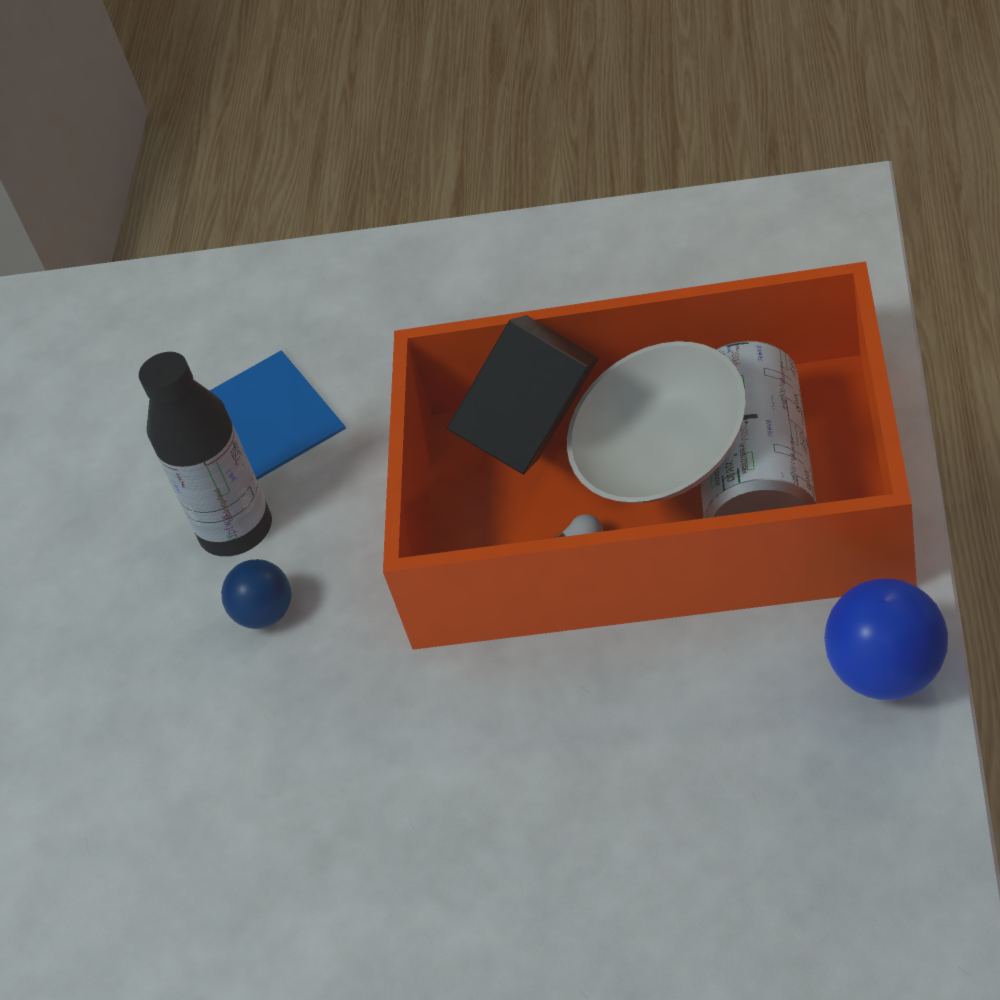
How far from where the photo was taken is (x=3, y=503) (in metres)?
1.34

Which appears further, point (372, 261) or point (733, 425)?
point (372, 261)

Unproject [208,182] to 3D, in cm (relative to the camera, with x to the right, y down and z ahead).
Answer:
(-44.0, -47.9, 297.8)

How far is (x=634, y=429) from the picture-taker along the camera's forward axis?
1194 mm

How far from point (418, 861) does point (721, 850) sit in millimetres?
167

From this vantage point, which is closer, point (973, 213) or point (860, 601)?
point (860, 601)

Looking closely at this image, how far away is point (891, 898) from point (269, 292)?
2.157ft

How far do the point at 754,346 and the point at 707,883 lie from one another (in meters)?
0.34

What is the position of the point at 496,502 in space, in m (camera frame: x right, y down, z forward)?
(-0.002, 0.002, 1.247)

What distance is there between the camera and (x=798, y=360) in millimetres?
1272

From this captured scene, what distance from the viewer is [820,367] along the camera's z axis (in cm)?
126.9

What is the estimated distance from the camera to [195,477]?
120.9 cm

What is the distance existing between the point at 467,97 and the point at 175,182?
0.46 meters

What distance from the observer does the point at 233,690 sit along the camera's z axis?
3.914ft

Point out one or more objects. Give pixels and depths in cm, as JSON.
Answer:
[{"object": "bottle", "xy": [203, 458], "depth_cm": 120.0}, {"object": "box", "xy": [522, 393], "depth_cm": 115.7}]

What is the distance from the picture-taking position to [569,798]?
43.13 inches

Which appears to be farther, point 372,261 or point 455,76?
point 455,76

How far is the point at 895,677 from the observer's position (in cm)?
105.6
